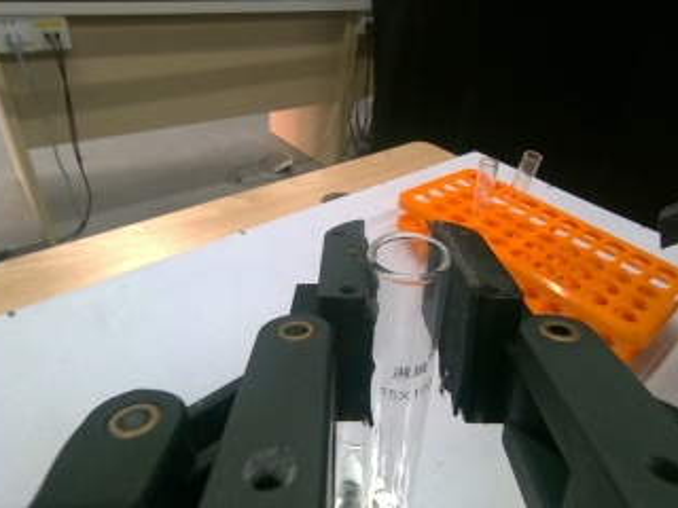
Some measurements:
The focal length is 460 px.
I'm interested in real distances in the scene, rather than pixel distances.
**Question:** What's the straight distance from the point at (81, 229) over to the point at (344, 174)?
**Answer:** Around 127.2 cm, point to point.

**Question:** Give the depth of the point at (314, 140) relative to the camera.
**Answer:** Around 209.0 cm.

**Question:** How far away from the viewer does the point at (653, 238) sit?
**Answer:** About 51.0 cm.

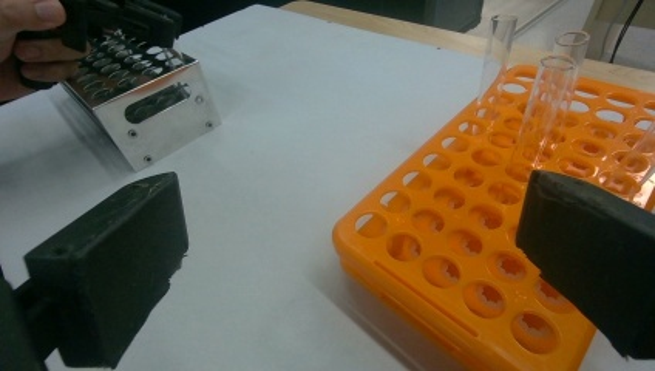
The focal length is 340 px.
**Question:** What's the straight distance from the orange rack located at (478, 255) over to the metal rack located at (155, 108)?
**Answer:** Around 29.8 cm, point to point.

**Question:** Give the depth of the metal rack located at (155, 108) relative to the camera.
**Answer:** Around 31.4 cm.

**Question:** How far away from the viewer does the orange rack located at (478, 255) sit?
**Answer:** About 16.9 cm.

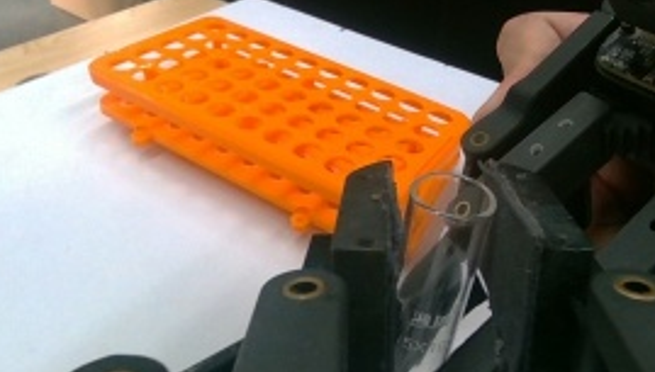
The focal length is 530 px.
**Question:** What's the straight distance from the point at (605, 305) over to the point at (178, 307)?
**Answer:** Around 25.4 cm, point to point.

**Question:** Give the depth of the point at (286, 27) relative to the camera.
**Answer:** Around 55.4 cm.

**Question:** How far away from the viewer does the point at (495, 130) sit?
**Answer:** About 13.1 cm.

